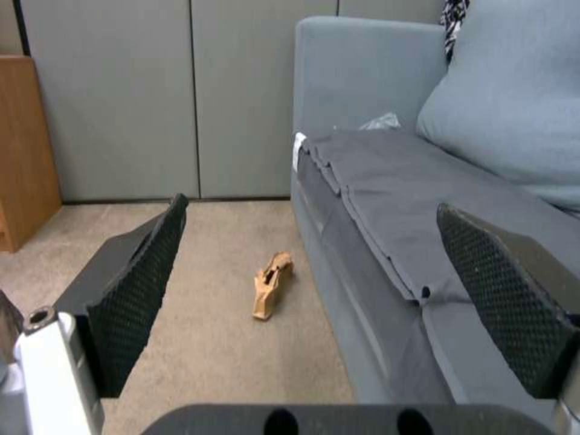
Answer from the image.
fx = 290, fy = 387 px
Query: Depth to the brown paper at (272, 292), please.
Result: 0.739 metres
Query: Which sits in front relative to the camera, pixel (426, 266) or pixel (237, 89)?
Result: pixel (426, 266)
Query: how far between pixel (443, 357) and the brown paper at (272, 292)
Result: 0.510 metres
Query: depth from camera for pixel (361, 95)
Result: 1.055 metres
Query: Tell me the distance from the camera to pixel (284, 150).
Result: 1.269 metres
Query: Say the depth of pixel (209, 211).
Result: 1.213 metres
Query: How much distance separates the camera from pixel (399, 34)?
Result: 1.025 metres
